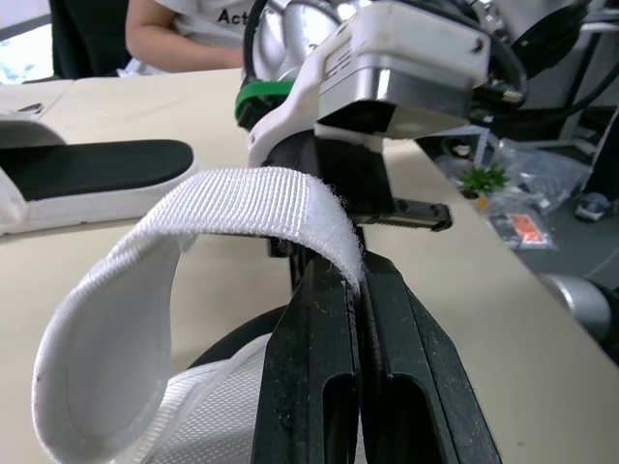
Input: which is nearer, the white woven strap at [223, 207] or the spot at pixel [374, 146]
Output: The white woven strap at [223, 207].
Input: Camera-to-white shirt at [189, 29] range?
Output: 0.829 m.
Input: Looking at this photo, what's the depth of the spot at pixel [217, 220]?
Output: 0.070 m.
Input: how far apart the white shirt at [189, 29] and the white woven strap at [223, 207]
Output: 0.912 m.
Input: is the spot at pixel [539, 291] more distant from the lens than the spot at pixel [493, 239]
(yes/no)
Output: No.
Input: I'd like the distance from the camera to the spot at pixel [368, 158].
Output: 0.157 m.
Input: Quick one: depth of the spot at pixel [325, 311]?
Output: 0.067 m.
